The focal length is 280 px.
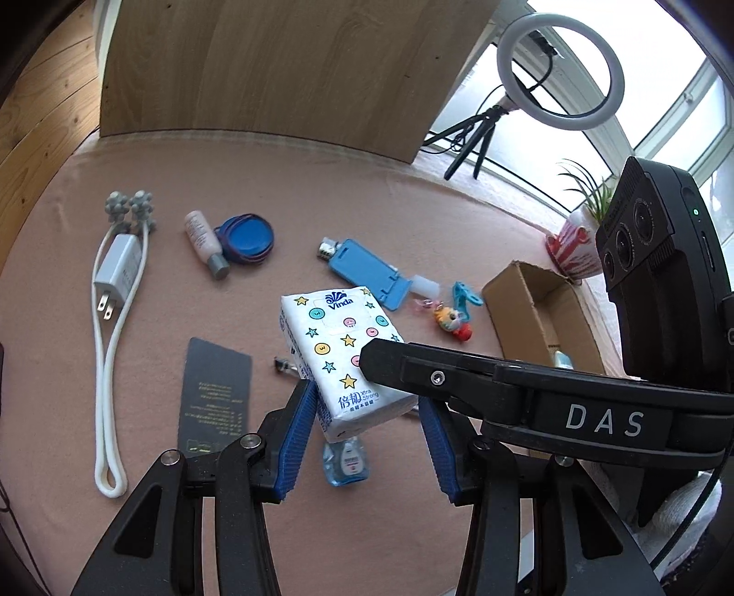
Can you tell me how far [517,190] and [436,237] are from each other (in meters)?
0.573

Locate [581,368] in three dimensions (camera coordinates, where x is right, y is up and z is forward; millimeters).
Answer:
(344, -91, 346)

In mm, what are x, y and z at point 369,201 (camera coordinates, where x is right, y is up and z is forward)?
(4, 147, 354)

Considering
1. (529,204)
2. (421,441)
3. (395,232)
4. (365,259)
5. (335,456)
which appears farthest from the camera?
(529,204)

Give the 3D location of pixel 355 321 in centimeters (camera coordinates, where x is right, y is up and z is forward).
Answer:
(-0.6, -0.5, 14.3)

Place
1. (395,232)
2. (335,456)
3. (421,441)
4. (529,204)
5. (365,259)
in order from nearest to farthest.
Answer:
(335,456)
(421,441)
(365,259)
(395,232)
(529,204)

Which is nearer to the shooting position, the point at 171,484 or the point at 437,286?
the point at 171,484

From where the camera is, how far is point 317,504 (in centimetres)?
16.3

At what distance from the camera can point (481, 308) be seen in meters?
0.337

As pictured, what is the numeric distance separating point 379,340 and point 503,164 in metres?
0.875

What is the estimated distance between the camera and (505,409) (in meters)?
0.069

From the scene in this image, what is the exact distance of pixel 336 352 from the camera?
0.428 feet

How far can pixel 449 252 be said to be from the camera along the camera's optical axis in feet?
1.206

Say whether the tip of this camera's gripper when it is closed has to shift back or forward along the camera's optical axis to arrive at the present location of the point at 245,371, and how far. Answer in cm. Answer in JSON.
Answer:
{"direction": "forward", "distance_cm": 6.3}

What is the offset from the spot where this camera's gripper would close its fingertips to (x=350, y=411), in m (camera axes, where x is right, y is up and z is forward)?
(-0.006, -0.007, -0.017)

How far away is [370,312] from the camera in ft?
0.493

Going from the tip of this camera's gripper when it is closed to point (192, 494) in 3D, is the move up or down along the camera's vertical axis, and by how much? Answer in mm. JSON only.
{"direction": "down", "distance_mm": 24}

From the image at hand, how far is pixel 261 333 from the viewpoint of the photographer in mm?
213

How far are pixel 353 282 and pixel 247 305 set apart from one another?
0.335 feet

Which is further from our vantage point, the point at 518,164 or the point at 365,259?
the point at 518,164

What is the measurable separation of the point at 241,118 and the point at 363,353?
1.309ft

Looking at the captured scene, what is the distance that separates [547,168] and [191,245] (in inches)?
41.57

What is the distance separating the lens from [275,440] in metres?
0.084

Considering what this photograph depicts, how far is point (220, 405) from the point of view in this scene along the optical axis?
6.79 inches

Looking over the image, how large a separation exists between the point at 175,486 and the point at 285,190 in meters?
0.321

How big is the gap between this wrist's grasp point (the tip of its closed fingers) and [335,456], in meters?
0.080
